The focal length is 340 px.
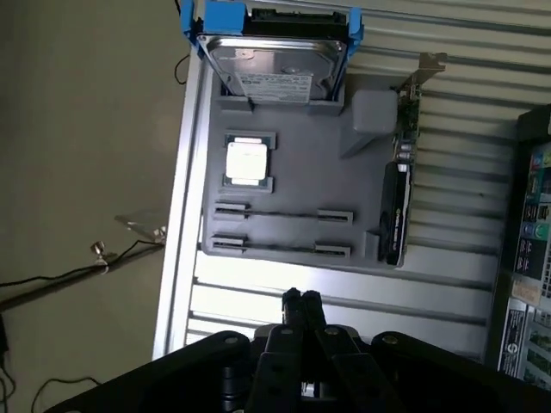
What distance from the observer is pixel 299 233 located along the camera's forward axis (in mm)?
363

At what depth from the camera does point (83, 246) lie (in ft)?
4.09

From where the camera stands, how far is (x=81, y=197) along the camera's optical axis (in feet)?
4.09

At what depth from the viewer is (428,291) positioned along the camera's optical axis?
36.7cm

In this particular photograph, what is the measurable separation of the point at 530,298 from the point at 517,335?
0.06 meters

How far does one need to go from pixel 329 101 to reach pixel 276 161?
0.270 feet

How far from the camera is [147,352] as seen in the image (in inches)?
48.85

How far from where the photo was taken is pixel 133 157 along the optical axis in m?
1.23

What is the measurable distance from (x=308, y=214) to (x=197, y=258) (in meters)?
0.13

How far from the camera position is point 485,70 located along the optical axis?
0.36 m

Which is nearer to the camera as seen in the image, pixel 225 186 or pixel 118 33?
pixel 225 186

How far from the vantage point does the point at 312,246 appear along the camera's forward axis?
36.2 cm

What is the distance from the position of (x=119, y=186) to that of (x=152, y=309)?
46.7 cm

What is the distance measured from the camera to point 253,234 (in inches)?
14.49

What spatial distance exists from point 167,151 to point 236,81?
3.259 ft

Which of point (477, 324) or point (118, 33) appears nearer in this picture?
point (477, 324)

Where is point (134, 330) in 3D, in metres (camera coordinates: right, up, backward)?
(-0.518, -0.446, -1.243)

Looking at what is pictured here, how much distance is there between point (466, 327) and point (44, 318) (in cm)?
143.8

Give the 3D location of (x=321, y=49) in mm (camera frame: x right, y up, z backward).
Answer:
(31, 106, -222)

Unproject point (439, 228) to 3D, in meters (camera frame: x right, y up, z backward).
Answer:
(0.178, -0.020, -0.365)
